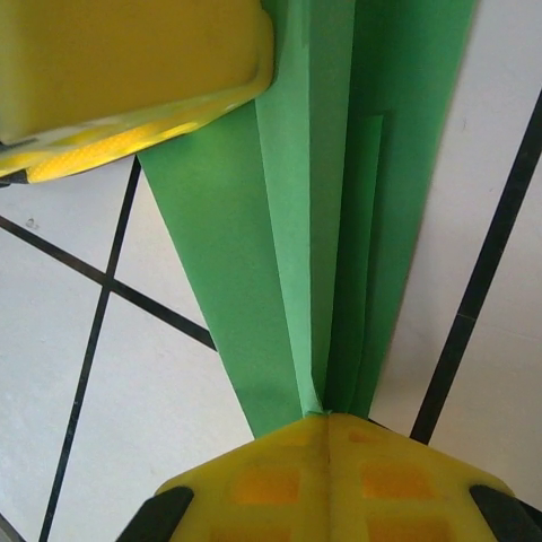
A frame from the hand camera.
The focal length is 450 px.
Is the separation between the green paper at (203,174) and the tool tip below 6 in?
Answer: yes
